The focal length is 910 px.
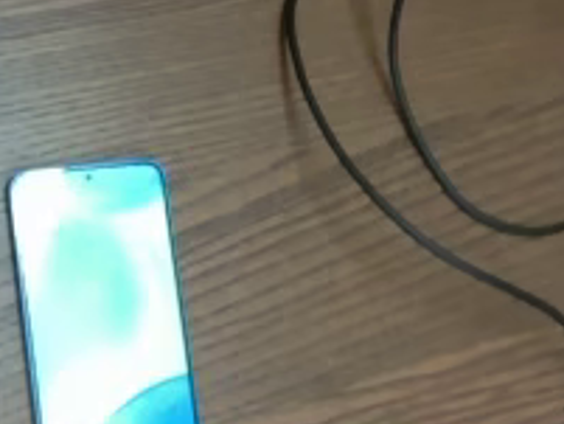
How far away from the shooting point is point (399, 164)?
0.510 meters

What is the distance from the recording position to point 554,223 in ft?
1.810

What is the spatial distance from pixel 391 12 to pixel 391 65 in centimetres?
3.0

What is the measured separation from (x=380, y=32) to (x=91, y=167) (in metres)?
0.185

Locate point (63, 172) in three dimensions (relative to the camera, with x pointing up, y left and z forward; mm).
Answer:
(18, 100, 412)

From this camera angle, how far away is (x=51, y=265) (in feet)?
1.331

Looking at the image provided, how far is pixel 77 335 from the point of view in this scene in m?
0.408

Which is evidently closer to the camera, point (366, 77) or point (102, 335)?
point (102, 335)

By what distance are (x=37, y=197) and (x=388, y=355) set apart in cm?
19.9

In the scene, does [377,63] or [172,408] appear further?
[377,63]

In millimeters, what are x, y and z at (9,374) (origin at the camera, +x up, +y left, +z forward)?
(-74, 121, 400)

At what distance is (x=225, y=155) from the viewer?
1.516ft

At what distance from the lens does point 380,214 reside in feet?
1.643

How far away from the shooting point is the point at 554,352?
0.541 m

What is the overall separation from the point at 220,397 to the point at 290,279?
0.069 metres

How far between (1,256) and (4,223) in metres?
0.016

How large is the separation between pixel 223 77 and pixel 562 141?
208 millimetres

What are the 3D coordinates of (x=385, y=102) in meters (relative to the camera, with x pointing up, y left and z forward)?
(0.059, -0.052, 0.510)

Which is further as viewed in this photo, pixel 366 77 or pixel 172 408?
pixel 366 77

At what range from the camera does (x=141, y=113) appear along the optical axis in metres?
0.443

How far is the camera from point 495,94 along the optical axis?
0.544 meters
